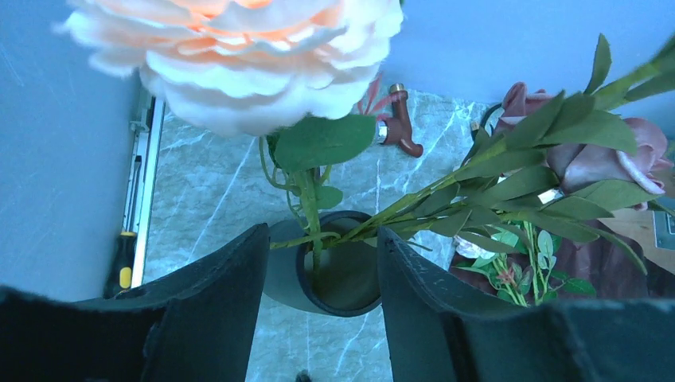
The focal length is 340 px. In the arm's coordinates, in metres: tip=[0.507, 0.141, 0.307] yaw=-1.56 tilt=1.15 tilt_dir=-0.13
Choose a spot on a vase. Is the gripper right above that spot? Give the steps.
Vase: at (308, 298)
Where the gripper would land: (291, 247)
Gap right in the image ≈ 0.012 m
Gap up in the image ≈ -0.031 m
Image right, in the arm's axes = (cos(yaw), sin(yaw)) = (cos(-1.56), sin(-1.56)) = (0.011, -1.000)
Image up, in the arm's axes = (-sin(yaw), cos(yaw)) = (1.000, 0.011)
Move = gap right · image right + gap up · image up = 0.012 · (0.011, -1.000) + (-0.031) · (1.000, 0.011) = (-0.031, -0.012) m
Target = tip + move = (0.507, 0.141) + (-0.031, -0.012) = (0.476, 0.129) m
Length of the move = √((-0.031)² + (-0.012)²) = 0.033 m
Lined up (within 0.02 m)? 0.033 ≥ 0.02, so no
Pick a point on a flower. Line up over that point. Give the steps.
Flower: at (251, 64)
Where the gripper would land: (291, 247)
Gap right in the image ≈ -0.036 m
Gap up in the image ≈ 0.032 m
Image right, in the arm's axes = (cos(yaw), sin(yaw)) = (cos(-1.56), sin(-1.56)) = (0.011, -1.000)
Image up, in the arm's axes = (-sin(yaw), cos(yaw)) = (1.000, 0.011)
Move = gap right · image right + gap up · image up = -0.036 · (0.011, -1.000) + 0.032 · (1.000, 0.011) = (0.032, 0.036) m
Target = tip + move = (0.507, 0.141) + (0.032, 0.036) = (0.539, 0.177) m
Length of the move = √(0.032² + 0.036²) = 0.048 m
Lined up to begin with (within 0.02 m)? 0.048 ≥ 0.02, so no
